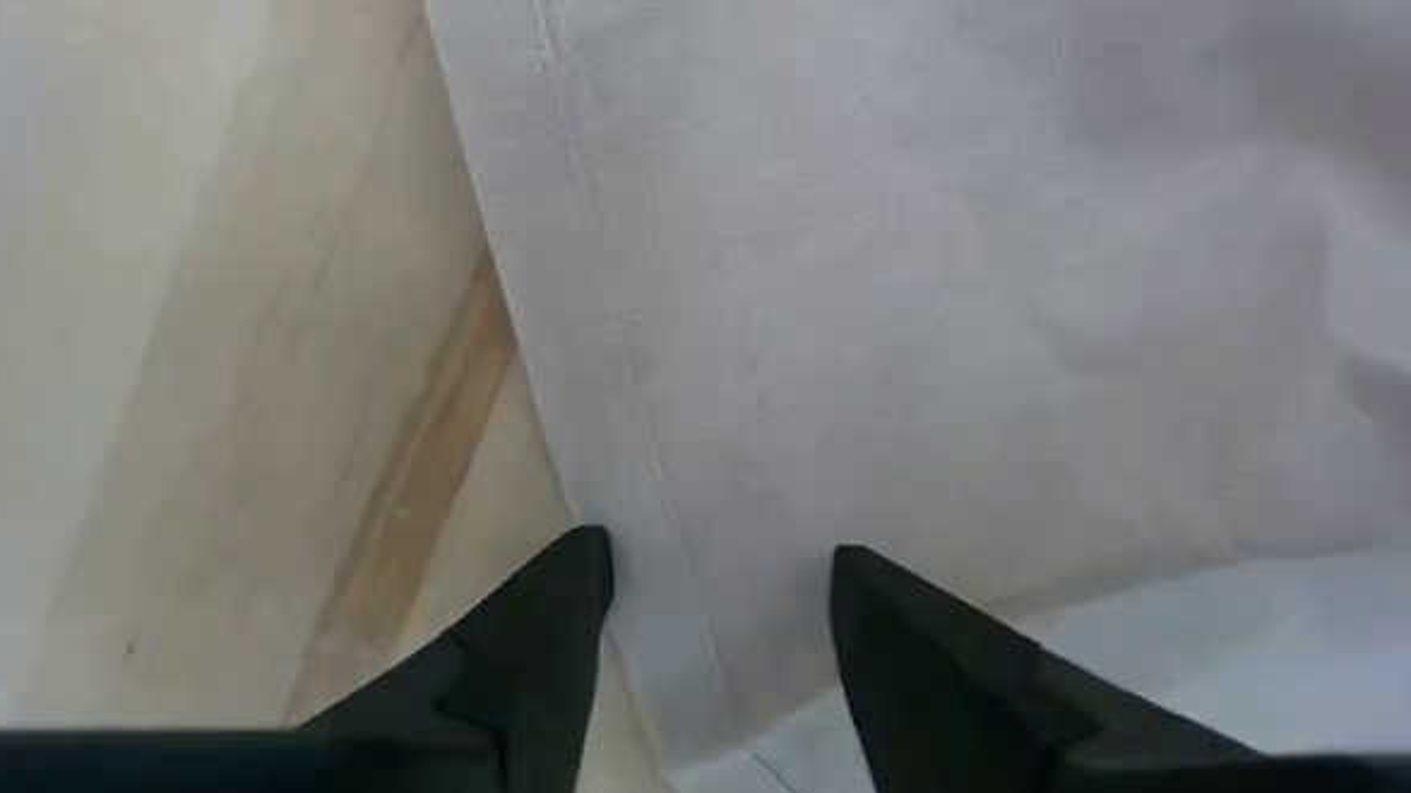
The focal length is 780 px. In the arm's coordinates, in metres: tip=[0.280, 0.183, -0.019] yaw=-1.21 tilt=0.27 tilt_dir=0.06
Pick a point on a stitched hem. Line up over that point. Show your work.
Stitched hem: pixel (643, 599)
Spot straight below the gripper: (718, 566)
Gap right in the picture ≈ -0.011 m
Gap up in the picture ≈ -0.001 m
Picture right, in the arm's axes = (cos(yaw), sin(yaw)) = (cos(-1.21), sin(-1.21)) = (0.353, -0.936)
Picture up, in the arm's axes = (-sin(yaw), cos(yaw)) = (0.936, 0.353)
Move = gap right * picture right + gap up * picture up = -0.011 * (0.353, -0.936) + (-0.001) * (0.936, 0.353) = (-0.005, 0.010) m
Target = tip + move = (0.280, 0.183) + (-0.005, 0.010) = (0.275, 0.193) m
Length of the move = sqrt((-0.005)^2 + 0.010^2) = 0.011 m
Lined up to begin with (within 0.02 m)? 0.011 < 0.02, so yes
